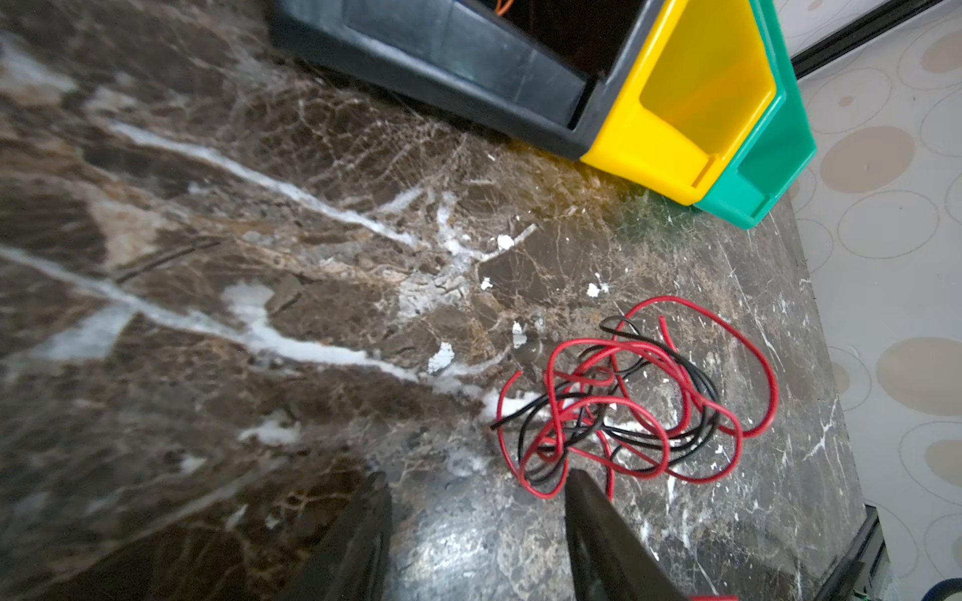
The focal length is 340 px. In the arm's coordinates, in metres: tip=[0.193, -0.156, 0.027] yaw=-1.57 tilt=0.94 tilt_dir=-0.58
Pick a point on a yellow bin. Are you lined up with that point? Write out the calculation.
Yellow bin: pixel (696, 94)
Where the gripper would land if lowered vertically: (434, 481)
Gap right in the image ~ 0.152 m
Gap up in the image ~ 0.197 m
Image right, in the arm's axes = (cos(yaw), sin(yaw)) = (cos(-1.57), sin(-1.57)) = (0.001, -1.000)
Image up, in the arm's axes = (-sin(yaw), cos(yaw)) = (1.000, 0.001)
Move = gap right * image right + gap up * image up = 0.152 * (0.001, -1.000) + 0.197 * (1.000, 0.001) = (0.197, -0.152) m
New position = tip + move = (0.193, -0.156) + (0.197, -0.152) = (0.390, -0.308) m
Length of the move = sqrt(0.197**2 + (-0.152)**2) = 0.249 m
Lined up (within 0.02 m)? 0.249 >= 0.02, so no
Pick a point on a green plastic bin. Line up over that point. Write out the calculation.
Green plastic bin: pixel (776, 151)
Where the gripper would land if lowered vertically: (434, 481)
Gap right in the image ~ 0.274 m
Gap up in the image ~ 0.207 m
Image right, in the arm's axes = (cos(yaw), sin(yaw)) = (cos(-1.57), sin(-1.57)) = (0.001, -1.000)
Image up, in the arm's axes = (-sin(yaw), cos(yaw)) = (1.000, 0.001)
Move = gap right * image right + gap up * image up = 0.274 * (0.001, -1.000) + 0.207 * (1.000, 0.001) = (0.207, -0.274) m
New position = tip + move = (0.193, -0.156) + (0.207, -0.274) = (0.400, -0.430) m
Length of the move = sqrt(0.207**2 + (-0.274)**2) = 0.343 m
Lined up before the move (within 0.02 m)? 0.343 >= 0.02, so no
